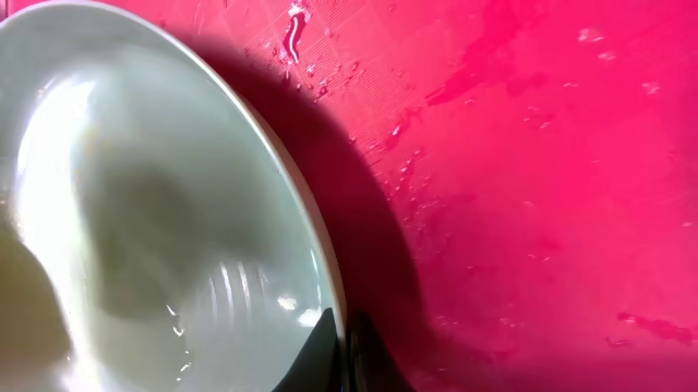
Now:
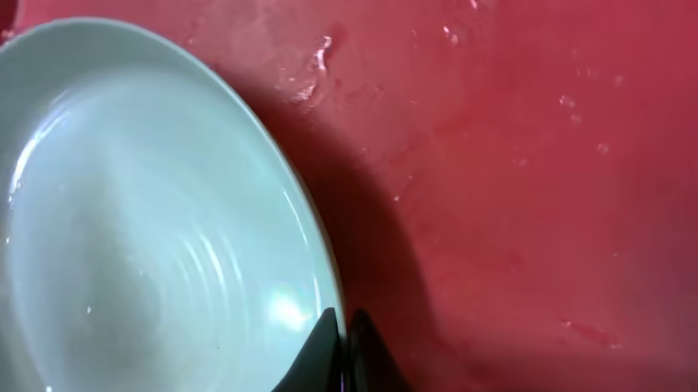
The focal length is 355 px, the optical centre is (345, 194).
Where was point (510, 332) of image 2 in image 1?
[554, 338]
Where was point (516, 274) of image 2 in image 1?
[551, 267]
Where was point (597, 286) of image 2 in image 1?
[665, 272]
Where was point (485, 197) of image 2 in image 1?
[499, 176]
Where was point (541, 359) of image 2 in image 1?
[599, 369]
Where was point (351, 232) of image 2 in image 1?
[348, 237]
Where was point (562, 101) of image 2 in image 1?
[582, 37]
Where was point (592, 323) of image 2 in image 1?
[665, 320]
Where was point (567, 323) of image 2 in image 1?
[629, 322]
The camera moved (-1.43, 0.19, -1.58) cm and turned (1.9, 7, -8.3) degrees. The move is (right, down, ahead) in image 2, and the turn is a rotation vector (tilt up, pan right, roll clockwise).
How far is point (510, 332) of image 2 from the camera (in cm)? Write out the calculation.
Match in image 1: (554, 338)
Lens distortion: small
With the camera's turn undone = (554, 338) rotated by (-1.9, -7, 8.3) degrees = (480, 368)
Parallax in y = 368 - 332 = 36 px
Pixels from centre = 368 - 194 = 174 px
Depth = (focal length × move down - pixels from centre × move ahead) / parallax = (355 × 0.19 - 174 × (-1.58)) / 36 = (67.45 - (-274.92)) / 36 = 342.37 / 36 = 9.5 cm
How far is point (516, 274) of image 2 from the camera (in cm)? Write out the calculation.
Match in image 1: (551, 267)
Lens distortion: small
With the camera's turn undone = (551, 267) rotated by (-1.9, -7, 8.3) degrees = (486, 299)
Parallax in x = 486 - 516 = -30 px
Pixels from centre = 486 - 345 = 141 px
Depth = (focal length × move right - pixels from centre × move ahead) / parallax = (355 × (-1.43) - 141 × (-1.58)) / (-30) = (-507.65 - (-222.78)) / (-30) = -284.87 / (-30) = 9.5 cm
